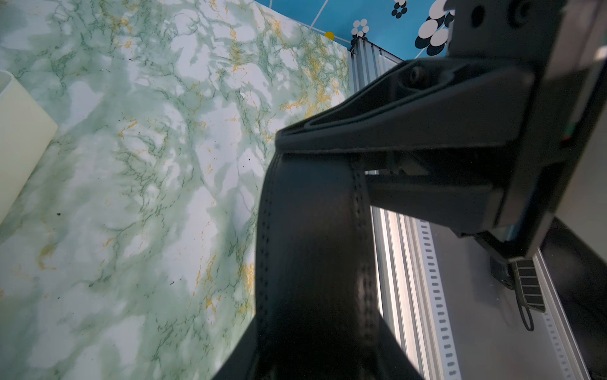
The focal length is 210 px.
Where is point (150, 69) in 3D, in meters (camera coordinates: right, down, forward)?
(-0.227, -0.144, 0.298)

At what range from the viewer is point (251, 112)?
348 mm

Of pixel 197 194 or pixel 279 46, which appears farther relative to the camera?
pixel 279 46

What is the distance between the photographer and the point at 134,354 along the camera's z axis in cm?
19.8

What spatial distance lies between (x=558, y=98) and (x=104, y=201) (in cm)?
34.1

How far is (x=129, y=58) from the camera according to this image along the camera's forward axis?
29.0 centimetres

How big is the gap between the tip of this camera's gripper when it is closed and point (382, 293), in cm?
29.4

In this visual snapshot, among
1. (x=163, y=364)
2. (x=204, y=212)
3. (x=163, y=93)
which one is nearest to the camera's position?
(x=163, y=364)

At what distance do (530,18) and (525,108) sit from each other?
0.024 meters

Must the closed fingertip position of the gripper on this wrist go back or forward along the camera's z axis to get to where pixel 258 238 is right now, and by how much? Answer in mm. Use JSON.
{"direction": "back", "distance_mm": 30}

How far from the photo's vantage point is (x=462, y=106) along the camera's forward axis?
0.214ft

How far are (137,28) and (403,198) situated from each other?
0.427 meters

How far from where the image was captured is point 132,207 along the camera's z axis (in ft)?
0.774

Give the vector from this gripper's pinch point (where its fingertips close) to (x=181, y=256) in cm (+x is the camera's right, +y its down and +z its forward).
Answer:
(-14.9, 3.1, 14.5)

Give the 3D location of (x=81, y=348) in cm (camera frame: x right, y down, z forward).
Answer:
(-20.2, 13.8, 18.6)

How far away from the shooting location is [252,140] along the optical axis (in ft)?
1.088

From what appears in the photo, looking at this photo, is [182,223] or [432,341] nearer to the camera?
[182,223]

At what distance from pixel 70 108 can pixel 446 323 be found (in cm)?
61.2

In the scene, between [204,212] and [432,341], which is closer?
[204,212]

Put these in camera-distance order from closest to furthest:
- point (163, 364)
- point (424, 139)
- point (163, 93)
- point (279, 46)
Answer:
point (424, 139) → point (163, 364) → point (163, 93) → point (279, 46)

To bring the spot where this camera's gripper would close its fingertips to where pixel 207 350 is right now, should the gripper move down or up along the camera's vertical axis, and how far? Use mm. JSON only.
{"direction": "down", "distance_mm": 117}

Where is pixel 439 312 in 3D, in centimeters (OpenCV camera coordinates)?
(22.4, 21.8, 37.3)

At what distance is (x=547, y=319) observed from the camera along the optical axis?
50.5cm

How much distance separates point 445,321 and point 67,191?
55.2 cm

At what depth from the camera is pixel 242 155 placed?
1.039 ft

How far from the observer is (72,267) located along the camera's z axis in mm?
200

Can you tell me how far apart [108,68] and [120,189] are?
0.518 feet
